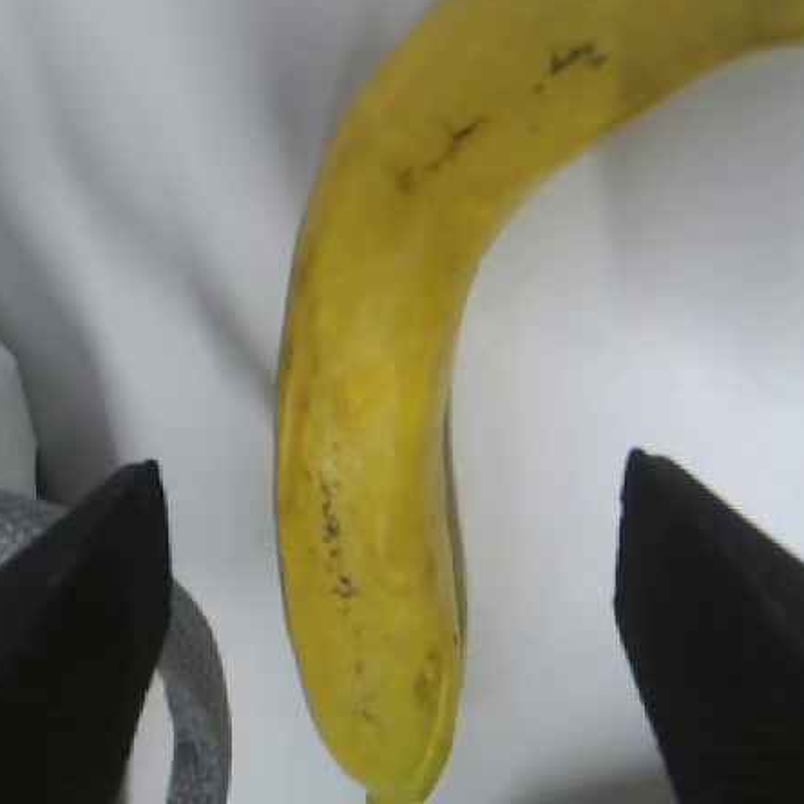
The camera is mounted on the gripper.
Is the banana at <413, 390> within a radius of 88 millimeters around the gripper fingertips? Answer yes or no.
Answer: yes
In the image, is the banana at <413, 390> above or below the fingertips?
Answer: above
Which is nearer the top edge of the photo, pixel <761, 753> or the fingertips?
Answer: the fingertips
